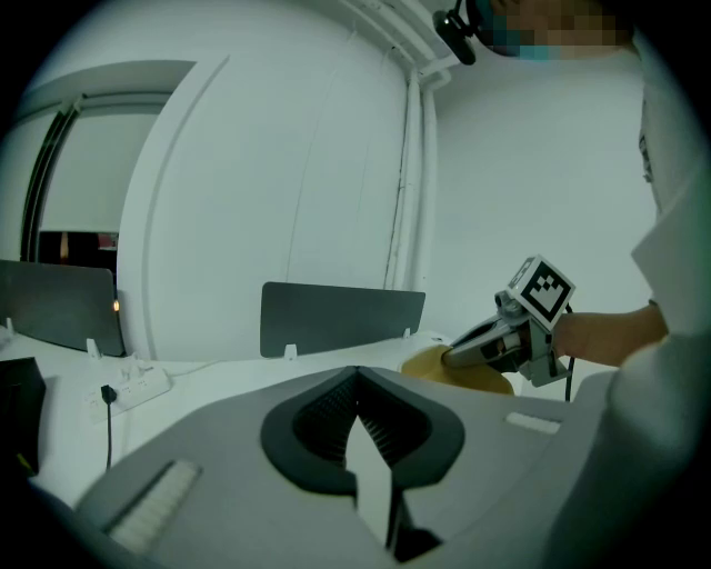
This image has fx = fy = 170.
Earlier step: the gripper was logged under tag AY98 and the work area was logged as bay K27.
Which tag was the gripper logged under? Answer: The gripper was logged under tag AY98.
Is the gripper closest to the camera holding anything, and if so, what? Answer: A thin, pale, flat piece
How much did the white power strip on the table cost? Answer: I can't tell what the power strip cost from a photo.
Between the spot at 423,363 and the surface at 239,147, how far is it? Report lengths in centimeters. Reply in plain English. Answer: Around 75 cm, point to point.
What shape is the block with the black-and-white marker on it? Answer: It is shaped like a cube.
